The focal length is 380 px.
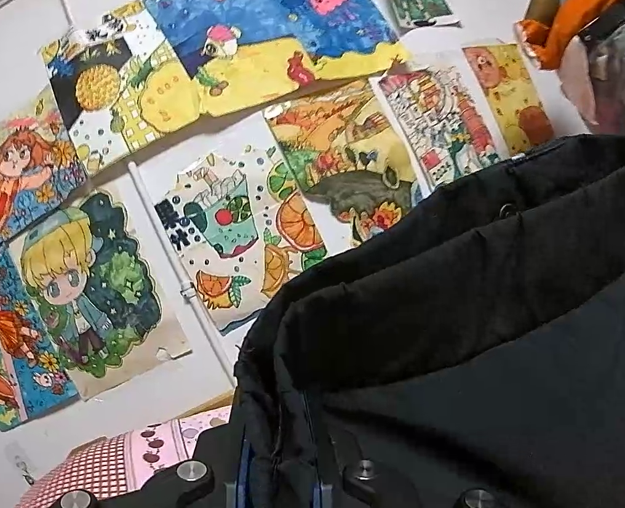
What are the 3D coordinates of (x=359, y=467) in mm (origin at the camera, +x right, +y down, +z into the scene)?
(11, 44, 70)

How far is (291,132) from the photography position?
0.719 meters

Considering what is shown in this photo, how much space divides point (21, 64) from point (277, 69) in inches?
21.91

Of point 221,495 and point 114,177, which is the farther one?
point 114,177

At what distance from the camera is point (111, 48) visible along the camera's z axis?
0.608 m

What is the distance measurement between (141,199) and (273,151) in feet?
0.866

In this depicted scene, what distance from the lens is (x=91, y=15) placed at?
60.2cm

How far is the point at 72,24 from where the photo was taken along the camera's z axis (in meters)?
0.589

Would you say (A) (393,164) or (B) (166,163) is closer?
(B) (166,163)

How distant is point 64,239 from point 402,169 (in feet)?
2.275

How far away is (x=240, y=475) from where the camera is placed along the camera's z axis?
0.068 metres

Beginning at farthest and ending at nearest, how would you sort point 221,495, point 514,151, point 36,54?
1. point 514,151
2. point 36,54
3. point 221,495

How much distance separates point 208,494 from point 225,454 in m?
0.014

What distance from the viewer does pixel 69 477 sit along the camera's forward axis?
0.989 feet

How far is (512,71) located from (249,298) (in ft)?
3.179

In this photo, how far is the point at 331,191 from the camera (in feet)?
2.438

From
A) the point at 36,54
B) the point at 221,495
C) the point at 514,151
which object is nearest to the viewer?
the point at 221,495

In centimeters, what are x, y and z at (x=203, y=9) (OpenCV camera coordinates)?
(-21.3, -53.3, 66.8)

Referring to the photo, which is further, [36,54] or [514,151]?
[514,151]

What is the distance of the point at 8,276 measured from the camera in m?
0.560

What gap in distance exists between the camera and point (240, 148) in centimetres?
69.2

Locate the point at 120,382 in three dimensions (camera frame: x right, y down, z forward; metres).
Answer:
(-0.365, 0.238, 0.625)

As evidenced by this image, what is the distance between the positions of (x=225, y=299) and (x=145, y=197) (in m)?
0.242
